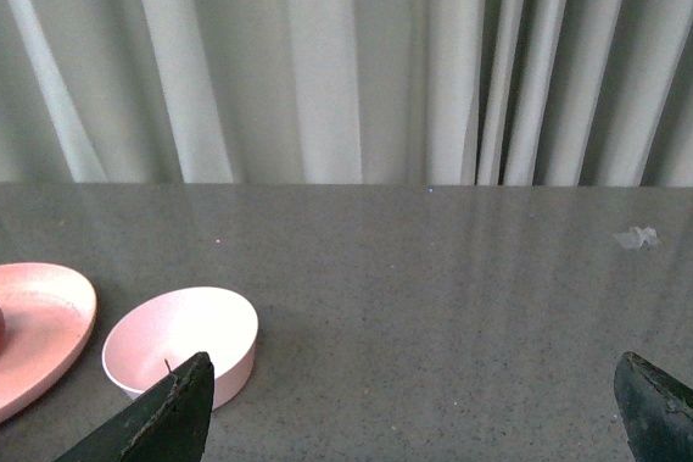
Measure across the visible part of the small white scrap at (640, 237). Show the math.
True size ≈ 5.3 cm
Edge pixels: (614, 237), (657, 237)
Size in the image = 657 - 614 = 43 px
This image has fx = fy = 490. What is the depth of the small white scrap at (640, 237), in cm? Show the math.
Distance from the camera = focal length · true size / size in the image = 490 · 5.3 / 43 = 60.4 cm
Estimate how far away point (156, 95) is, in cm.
70.5
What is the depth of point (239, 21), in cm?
63.7
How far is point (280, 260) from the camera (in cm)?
55.9
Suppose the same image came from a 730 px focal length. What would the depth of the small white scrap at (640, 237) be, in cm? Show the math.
Distance from the camera = focal length · true size / size in the image = 730 · 5.3 / 43 = 90.0 cm
